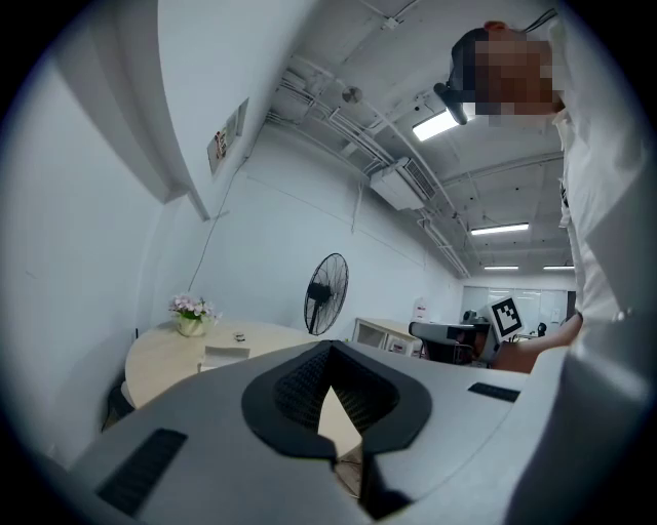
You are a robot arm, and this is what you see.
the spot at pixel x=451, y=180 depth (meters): 2.17
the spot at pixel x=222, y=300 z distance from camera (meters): 1.45
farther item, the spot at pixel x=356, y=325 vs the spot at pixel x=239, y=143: spot at pixel x=356, y=325
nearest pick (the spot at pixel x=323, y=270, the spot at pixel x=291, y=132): spot at pixel x=323, y=270
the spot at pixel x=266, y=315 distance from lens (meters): 1.70
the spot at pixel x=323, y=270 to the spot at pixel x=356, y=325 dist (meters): 1.46
